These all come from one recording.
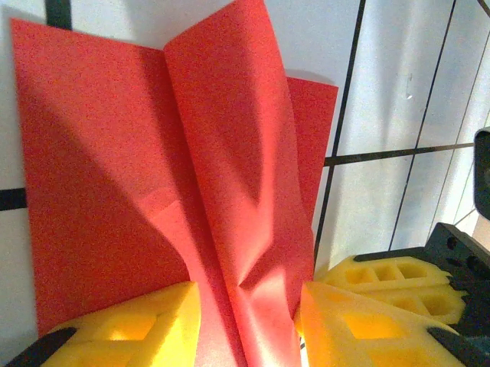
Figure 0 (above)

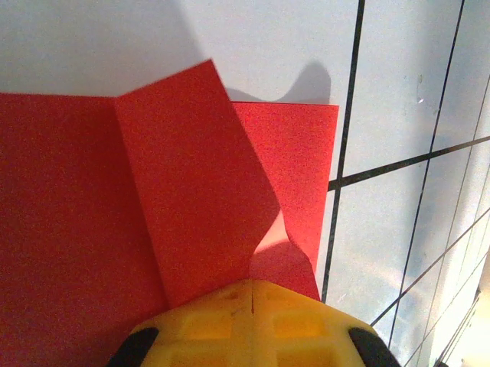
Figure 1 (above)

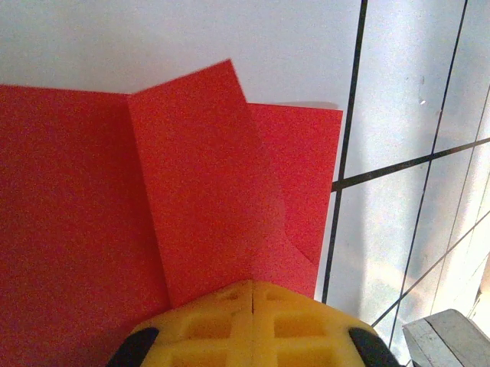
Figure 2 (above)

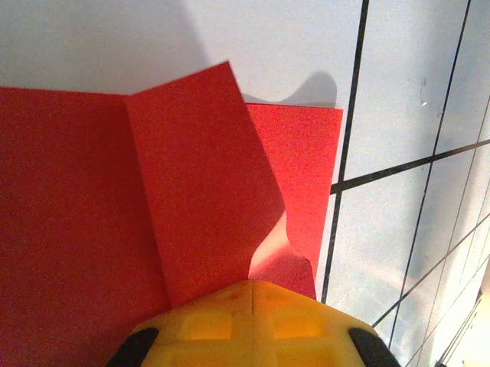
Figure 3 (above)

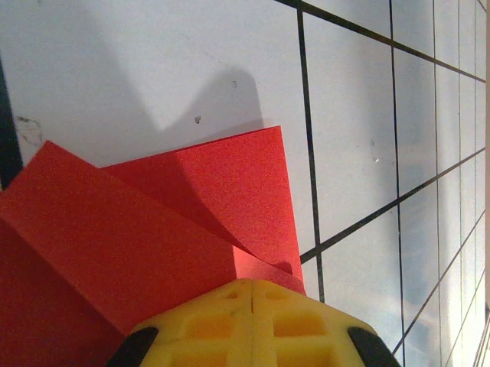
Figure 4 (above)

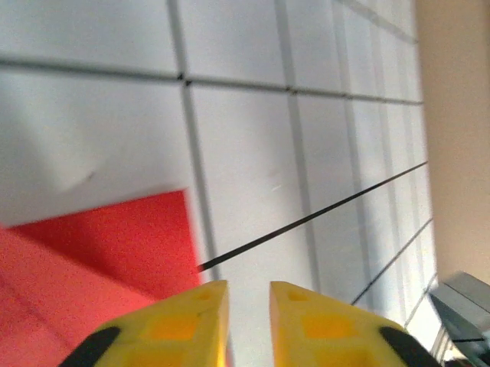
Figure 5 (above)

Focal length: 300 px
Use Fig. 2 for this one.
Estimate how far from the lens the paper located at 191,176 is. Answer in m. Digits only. 0.067
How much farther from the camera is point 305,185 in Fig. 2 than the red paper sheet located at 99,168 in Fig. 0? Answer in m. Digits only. 0.034
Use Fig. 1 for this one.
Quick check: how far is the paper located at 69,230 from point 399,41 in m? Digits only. 0.133
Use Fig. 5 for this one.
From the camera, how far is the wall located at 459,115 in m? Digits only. 0.530
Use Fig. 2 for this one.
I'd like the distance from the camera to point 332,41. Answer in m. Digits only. 0.091
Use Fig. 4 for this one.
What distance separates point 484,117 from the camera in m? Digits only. 0.458
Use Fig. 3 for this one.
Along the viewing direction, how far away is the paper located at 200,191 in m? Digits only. 0.073
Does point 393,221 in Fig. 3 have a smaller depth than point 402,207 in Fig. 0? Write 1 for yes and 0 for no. 1
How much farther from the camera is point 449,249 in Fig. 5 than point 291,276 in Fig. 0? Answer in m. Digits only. 0.457
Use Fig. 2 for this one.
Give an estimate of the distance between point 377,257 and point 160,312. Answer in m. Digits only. 0.126
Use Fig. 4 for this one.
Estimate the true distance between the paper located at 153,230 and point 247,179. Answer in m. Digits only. 0.037
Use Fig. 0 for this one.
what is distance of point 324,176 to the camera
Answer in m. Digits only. 0.127
